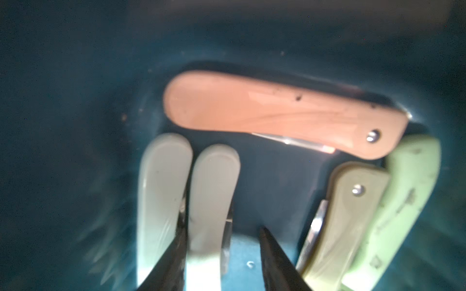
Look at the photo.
Operator: Measure the straight-line distance from the olive knife located at (347, 214) to the light green knife located at (403, 201). Roughly is fine.
Robot: 0.02 metres
Operator: distance camera the salmon-pink folded knife located at (277, 113)
a: 0.05 metres
b: 0.07 metres
Robot: b
Operator: What's the camera depth reading for the twin grey knife located at (164, 189)?
a: 0.02 metres
b: 0.03 metres
c: 0.05 metres
d: 0.08 metres
Robot: d
Operator: What's the overall length of the salmon-pink folded knife located at (277, 113)?
a: 0.10 metres
b: 0.19 metres
Robot: a
Operator: What's the distance from my viewpoint to the pale grey folded fruit knife located at (214, 181)?
a: 0.08 metres
b: 0.33 metres
c: 0.16 metres
Robot: a
